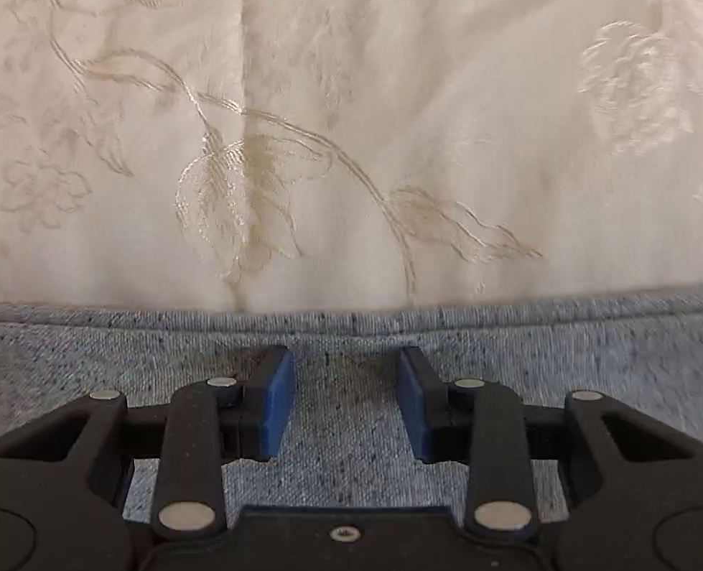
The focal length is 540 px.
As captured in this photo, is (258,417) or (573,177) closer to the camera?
(258,417)

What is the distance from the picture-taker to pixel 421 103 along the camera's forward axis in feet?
0.569

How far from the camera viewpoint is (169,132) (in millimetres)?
171

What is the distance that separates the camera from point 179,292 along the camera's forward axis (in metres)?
0.158

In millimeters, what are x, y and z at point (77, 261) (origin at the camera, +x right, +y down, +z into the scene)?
(-90, -7, 160)

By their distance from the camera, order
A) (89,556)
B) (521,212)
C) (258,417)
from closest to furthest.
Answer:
(89,556), (258,417), (521,212)

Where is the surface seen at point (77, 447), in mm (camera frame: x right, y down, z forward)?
(-44, 27, 76)

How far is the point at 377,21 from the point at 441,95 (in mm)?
39

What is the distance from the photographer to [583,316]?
0.146 m

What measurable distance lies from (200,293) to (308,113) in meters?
0.069

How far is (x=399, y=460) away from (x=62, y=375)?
103 millimetres

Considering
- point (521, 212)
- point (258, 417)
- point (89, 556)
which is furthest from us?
point (521, 212)

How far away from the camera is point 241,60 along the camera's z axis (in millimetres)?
177

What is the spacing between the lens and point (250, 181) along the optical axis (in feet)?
0.547

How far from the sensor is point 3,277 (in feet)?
0.517

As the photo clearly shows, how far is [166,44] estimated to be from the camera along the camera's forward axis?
180 mm

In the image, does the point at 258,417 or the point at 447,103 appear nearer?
the point at 258,417

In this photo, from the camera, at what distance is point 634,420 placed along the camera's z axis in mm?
85

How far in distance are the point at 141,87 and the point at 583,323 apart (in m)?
0.168

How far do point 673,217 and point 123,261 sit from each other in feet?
0.617

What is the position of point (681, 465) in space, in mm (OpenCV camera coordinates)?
(50, 28, 67)
